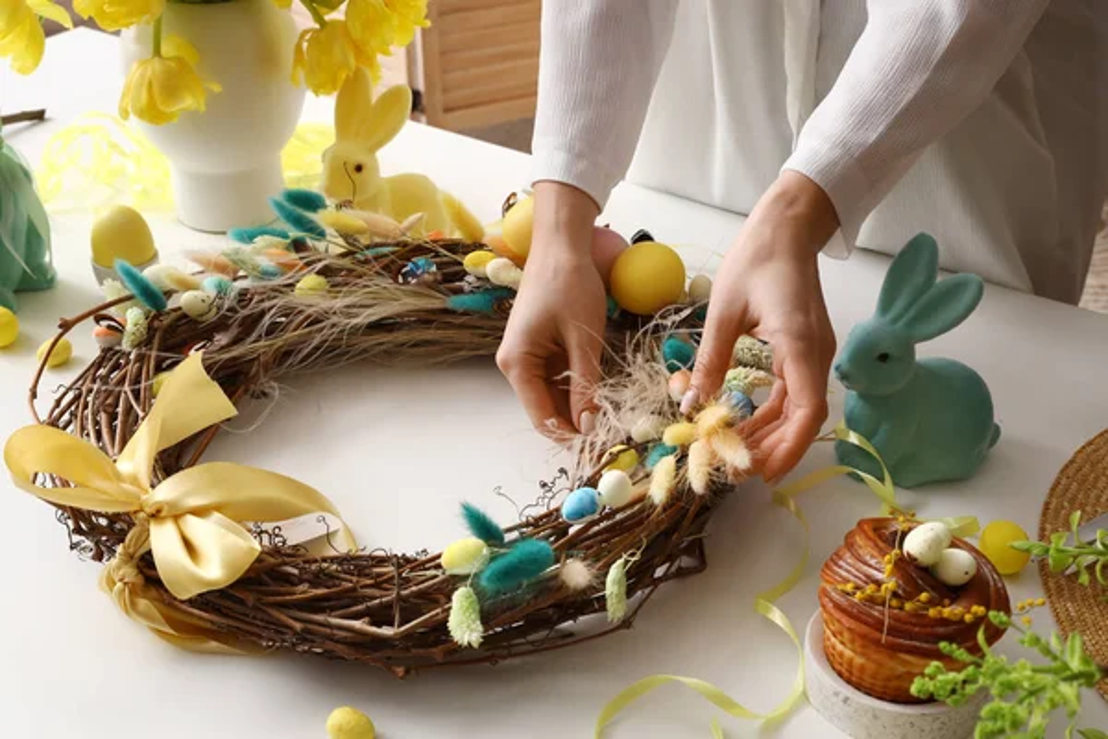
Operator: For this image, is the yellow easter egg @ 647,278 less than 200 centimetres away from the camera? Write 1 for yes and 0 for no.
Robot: 1
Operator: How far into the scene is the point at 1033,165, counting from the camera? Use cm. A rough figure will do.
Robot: 140 centimetres
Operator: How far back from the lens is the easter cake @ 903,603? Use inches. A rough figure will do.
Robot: 39 inches
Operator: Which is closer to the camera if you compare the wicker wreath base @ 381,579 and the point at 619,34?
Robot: the wicker wreath base @ 381,579
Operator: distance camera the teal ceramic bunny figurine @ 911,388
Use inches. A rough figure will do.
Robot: 46 inches
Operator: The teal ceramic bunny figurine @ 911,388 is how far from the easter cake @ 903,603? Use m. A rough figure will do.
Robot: 0.22 metres
